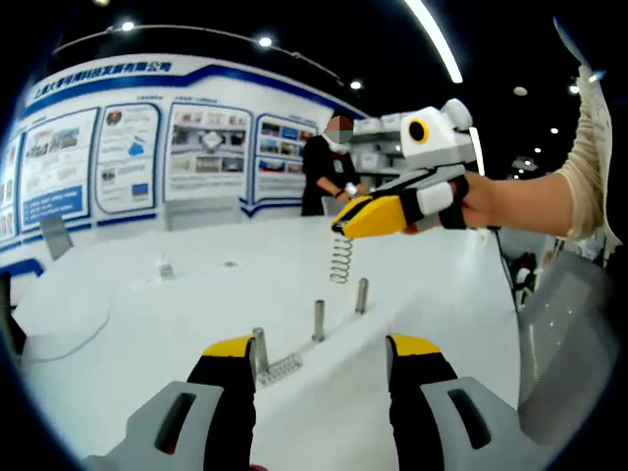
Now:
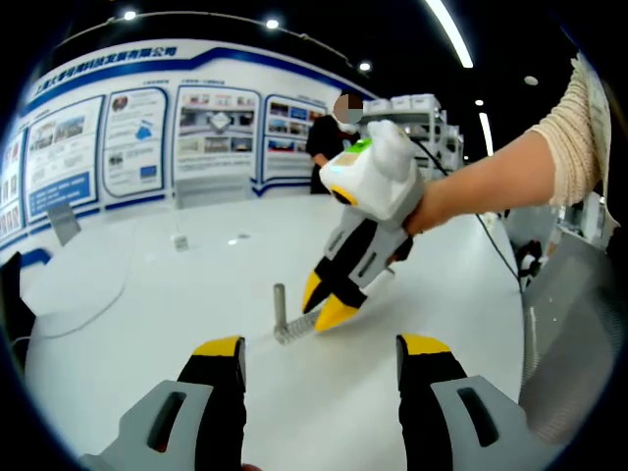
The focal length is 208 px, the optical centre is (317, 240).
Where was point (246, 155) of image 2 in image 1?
[237, 175]
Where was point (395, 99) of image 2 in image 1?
[386, 117]
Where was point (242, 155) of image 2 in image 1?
[233, 175]
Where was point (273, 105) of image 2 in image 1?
[264, 125]
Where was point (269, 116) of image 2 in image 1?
[260, 136]
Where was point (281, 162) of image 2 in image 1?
[271, 183]
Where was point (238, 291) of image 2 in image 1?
[223, 327]
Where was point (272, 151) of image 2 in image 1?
[263, 172]
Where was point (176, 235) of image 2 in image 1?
[160, 263]
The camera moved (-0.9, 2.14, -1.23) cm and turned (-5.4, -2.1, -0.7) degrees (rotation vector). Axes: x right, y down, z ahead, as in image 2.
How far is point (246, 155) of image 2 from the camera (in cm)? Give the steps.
In image 1: (237, 175)
Lens distortion: too large to triangulate
Depth ~ 206.1 cm
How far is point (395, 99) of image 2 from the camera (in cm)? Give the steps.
In image 1: (386, 117)
Lens distortion: too large to triangulate
Depth ~ 203.5 cm
